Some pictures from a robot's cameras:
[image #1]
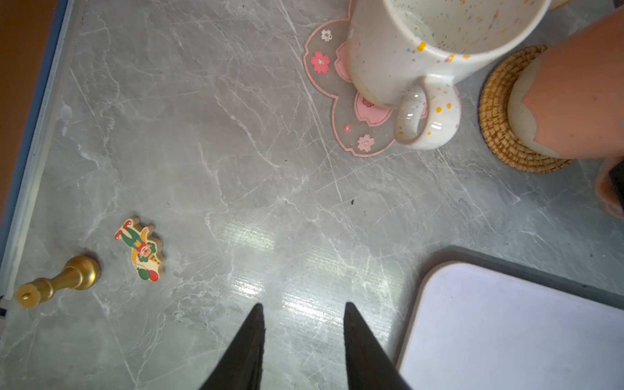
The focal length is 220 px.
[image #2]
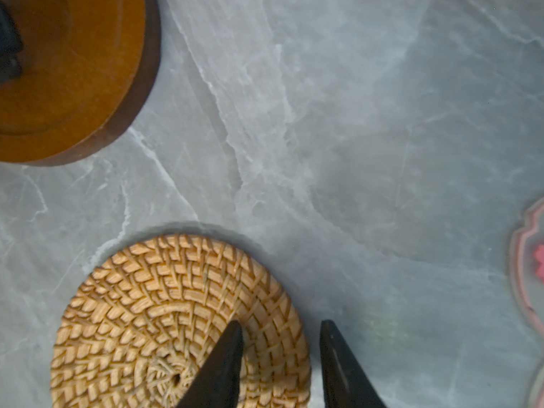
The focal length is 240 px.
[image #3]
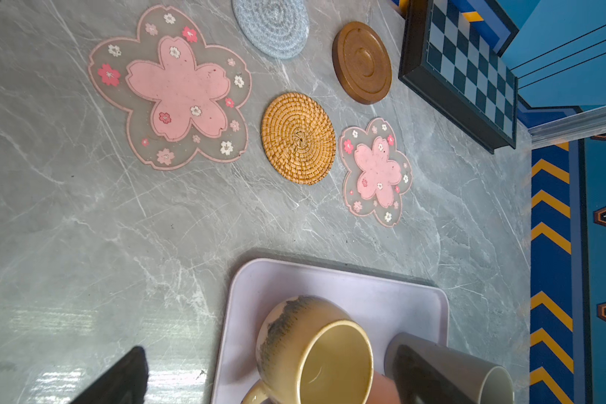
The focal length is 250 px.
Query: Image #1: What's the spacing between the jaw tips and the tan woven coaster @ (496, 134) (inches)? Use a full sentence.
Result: The distance from the fingertips to the tan woven coaster @ (496, 134) is 8.9 inches.
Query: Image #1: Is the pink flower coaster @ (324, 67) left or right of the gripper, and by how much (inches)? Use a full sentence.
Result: The horizontal offset in the image from the tool tip to the pink flower coaster @ (324, 67) is 0.7 inches right.
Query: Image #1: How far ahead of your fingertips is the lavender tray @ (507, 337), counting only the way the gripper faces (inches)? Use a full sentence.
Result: The approach-axis offset between the TCP and the lavender tray @ (507, 337) is 2.6 inches.
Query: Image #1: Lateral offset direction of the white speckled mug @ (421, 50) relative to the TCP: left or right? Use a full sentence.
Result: The white speckled mug @ (421, 50) lies to the gripper's right.
